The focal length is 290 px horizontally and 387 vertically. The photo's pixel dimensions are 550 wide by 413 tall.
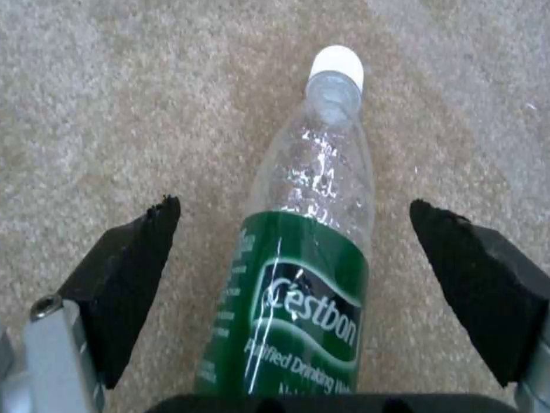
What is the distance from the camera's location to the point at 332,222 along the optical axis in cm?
10.7

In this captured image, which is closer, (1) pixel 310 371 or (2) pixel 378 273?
(1) pixel 310 371

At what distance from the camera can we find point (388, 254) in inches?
6.89

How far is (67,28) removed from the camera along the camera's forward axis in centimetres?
17.9

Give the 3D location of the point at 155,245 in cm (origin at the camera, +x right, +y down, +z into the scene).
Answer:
(-4.1, 1.0, 9.7)

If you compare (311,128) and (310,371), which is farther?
(311,128)

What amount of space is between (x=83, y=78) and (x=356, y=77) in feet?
0.525

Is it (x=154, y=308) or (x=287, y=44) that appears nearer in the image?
(x=154, y=308)

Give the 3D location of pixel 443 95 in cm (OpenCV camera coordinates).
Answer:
(13.4, -6.6, 22.8)

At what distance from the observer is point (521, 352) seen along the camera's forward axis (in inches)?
2.97

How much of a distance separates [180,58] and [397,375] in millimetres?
194

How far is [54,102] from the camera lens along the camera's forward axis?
0.162 m

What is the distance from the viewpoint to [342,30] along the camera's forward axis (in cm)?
22.7

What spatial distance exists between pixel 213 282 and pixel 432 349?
0.414 feet

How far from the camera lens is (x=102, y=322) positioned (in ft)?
0.228

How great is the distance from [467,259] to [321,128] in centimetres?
6.7

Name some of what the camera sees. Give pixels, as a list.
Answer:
- clear green-labelled bottle (302, 260)

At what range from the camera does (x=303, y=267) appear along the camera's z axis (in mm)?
97
